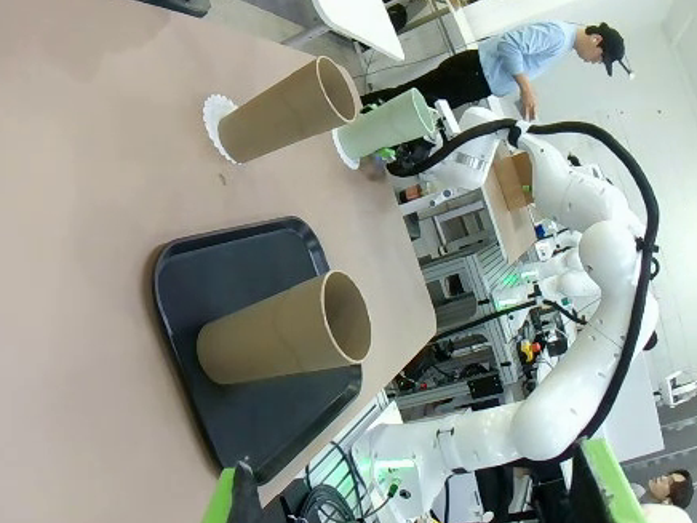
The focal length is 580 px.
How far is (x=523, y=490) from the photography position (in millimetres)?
3127

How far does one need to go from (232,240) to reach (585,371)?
632 mm

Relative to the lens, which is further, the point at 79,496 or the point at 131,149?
the point at 131,149

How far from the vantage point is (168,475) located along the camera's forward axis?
0.478 meters

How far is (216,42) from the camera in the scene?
0.753 meters

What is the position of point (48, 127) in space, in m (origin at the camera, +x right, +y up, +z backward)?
(-0.271, 0.124, -0.467)

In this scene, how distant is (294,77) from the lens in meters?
0.646

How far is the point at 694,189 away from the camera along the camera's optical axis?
16.124ft

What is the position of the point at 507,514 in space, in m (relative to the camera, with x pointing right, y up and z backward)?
(0.839, -1.336, -2.787)

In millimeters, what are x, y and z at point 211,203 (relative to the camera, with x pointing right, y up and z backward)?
(-157, 67, -653)

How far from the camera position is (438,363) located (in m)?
2.997

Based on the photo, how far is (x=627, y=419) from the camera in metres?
2.318

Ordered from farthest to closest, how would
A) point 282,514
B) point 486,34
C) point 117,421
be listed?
point 486,34 → point 282,514 → point 117,421

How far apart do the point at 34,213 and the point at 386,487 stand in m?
0.838

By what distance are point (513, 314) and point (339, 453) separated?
73.27 inches

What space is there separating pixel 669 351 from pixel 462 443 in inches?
209.13

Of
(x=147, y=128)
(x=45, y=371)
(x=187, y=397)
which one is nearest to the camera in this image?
(x=45, y=371)

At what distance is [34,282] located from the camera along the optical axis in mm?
418

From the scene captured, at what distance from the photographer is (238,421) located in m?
0.581

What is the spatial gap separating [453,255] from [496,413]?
200.9 cm

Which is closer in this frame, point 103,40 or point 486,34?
point 103,40

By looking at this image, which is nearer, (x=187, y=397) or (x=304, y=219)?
(x=187, y=397)

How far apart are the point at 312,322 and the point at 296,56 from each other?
637 millimetres
